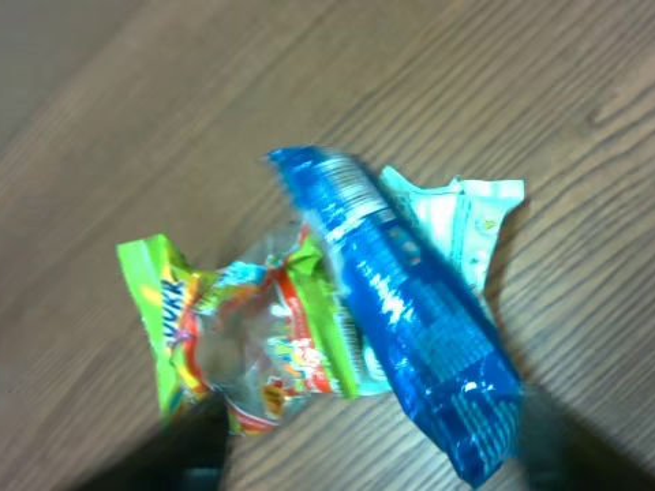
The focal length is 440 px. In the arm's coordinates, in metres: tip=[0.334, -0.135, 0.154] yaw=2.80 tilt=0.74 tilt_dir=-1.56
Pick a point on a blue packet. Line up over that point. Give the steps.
Blue packet: pixel (418, 313)
Spot straight below the gripper: (441, 383)
Gap right in the picture ≈ -0.009 m
Gap up in the picture ≈ 0.029 m
Picture right, in the arm's axes = (cos(yaw), sin(yaw)) = (cos(2.80), sin(2.80)) = (-0.942, 0.335)
Picture up, in the arm's axes = (-sin(yaw), cos(yaw)) = (-0.335, -0.942)
Move = gap right · picture right + gap up · picture up = -0.009 · (-0.942, 0.335) + 0.029 · (-0.335, -0.942) = (-0.001, -0.030) m
Target = tip + move = (0.334, -0.135) + (-0.001, -0.030) = (0.333, -0.165) m
Distance to move = √((-0.001)² + (-0.030)²) = 0.030 m
Lined up already (within 0.02 m)? 0.030 ≥ 0.02, so no
